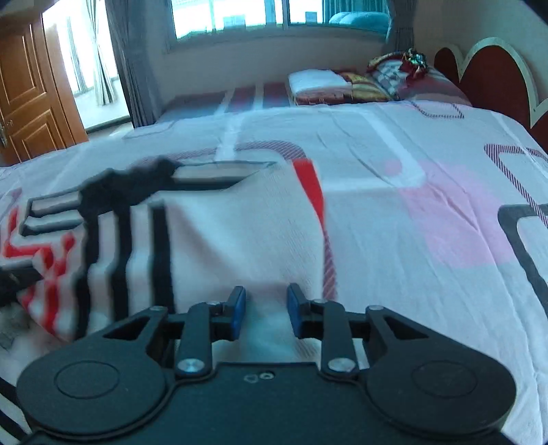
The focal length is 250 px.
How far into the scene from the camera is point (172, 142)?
361mm

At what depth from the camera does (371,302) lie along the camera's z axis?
0.530ft

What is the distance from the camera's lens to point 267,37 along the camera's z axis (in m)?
1.35

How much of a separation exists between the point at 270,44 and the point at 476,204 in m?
1.75

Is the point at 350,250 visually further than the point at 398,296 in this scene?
Yes

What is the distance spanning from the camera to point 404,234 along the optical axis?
201 millimetres

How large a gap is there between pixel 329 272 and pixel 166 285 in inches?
4.44

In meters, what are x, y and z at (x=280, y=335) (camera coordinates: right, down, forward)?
(0.005, 0.054, 0.131)

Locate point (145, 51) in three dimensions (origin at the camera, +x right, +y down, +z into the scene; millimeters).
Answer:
(-878, -1304, 1278)

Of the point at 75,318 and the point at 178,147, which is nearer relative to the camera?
the point at 75,318

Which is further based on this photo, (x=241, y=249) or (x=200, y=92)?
(x=200, y=92)

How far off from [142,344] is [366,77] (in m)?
1.80

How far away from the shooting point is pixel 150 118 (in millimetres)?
1555

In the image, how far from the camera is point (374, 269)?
180 mm

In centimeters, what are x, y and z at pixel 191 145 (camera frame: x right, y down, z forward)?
(-11.6, -13.4, 34.6)

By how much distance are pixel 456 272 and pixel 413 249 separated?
1.73 inches

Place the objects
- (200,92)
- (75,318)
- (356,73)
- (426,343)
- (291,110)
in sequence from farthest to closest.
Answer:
(200,92) > (356,73) > (291,110) > (75,318) > (426,343)

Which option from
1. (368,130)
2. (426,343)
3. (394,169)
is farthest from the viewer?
(368,130)

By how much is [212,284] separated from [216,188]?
0.416 ft

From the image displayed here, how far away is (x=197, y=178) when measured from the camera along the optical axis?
0.26 m

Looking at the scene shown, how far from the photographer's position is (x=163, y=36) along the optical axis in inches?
49.66

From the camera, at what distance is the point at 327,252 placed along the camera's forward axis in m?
0.19

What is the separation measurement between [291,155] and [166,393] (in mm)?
289
